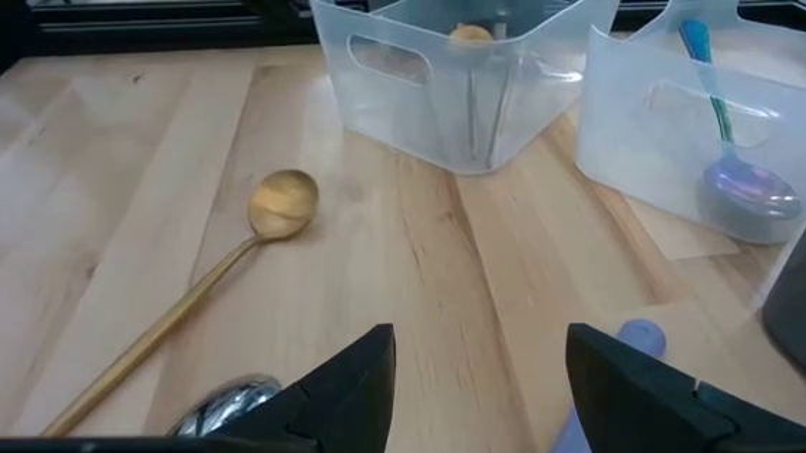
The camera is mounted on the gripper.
From the wrist camera's view, toward which side should the gold spoon at [283, 202] be moved to get in line with the gripper?
Right
is the iridescent spoon at [742, 181] on the left of the claw? Write 1 for yes and 0 for no.
0
